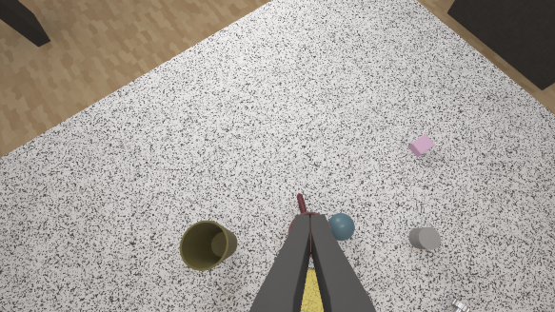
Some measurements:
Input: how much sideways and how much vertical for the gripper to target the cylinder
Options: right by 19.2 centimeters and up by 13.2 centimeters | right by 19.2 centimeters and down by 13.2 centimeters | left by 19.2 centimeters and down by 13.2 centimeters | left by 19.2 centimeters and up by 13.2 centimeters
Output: right by 19.2 centimeters and down by 13.2 centimeters
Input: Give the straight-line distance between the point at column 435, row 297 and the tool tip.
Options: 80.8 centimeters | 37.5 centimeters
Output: 37.5 centimeters
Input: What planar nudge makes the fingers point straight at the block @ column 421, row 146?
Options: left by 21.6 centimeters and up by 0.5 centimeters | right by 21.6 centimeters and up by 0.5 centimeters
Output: right by 21.6 centimeters and up by 0.5 centimeters
